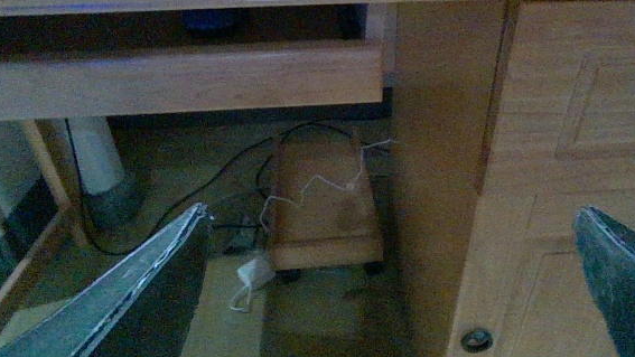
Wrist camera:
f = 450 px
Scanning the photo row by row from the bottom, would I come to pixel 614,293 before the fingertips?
yes
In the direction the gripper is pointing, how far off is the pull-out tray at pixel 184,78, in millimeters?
230
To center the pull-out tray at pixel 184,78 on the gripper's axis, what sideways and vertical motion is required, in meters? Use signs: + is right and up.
-0.135, -0.070
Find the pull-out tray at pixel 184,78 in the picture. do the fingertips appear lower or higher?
lower
